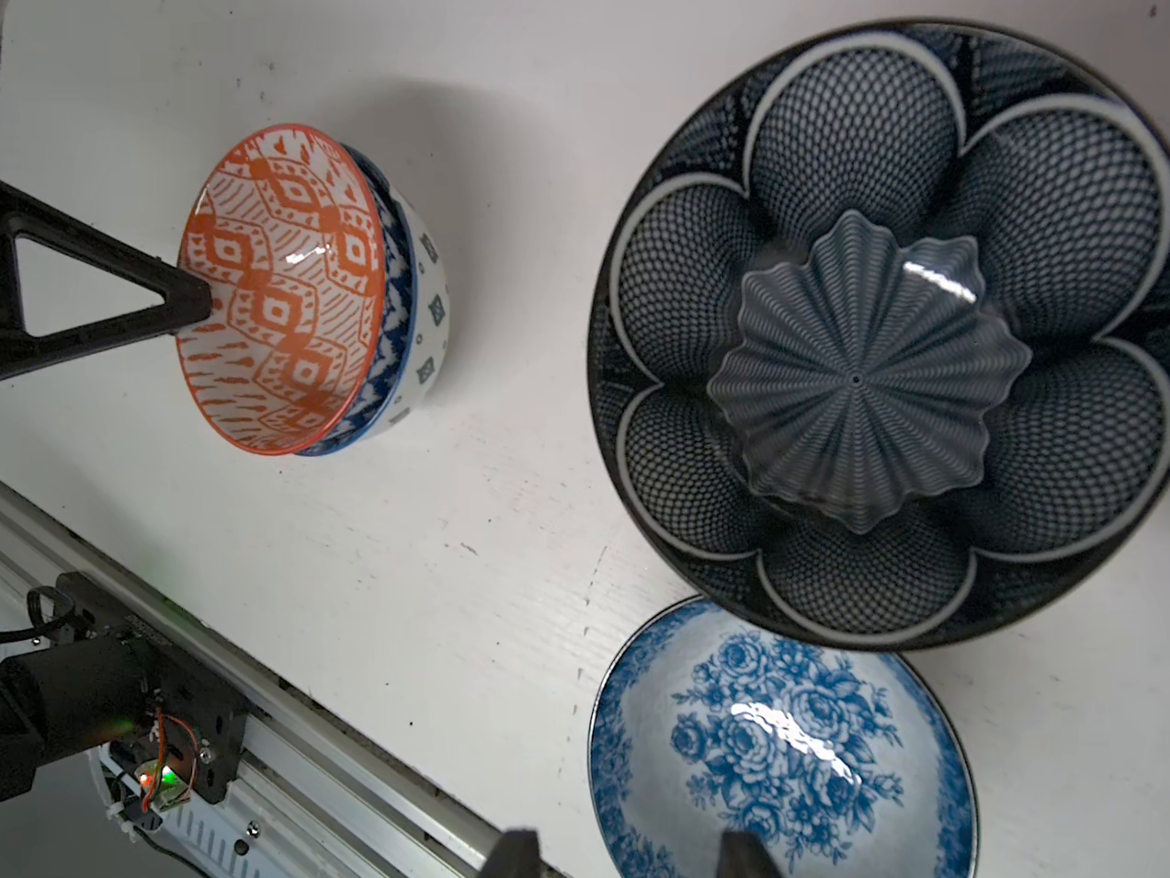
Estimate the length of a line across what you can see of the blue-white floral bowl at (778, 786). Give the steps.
Physical size ≈ 11.6 cm
Edges: (587, 750), (976, 862)
Size in the image = √((976 - 587)² + (862 - 750)²) = 405 px
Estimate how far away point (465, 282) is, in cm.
28.1
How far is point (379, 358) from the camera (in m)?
0.227
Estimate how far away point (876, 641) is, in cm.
12.2
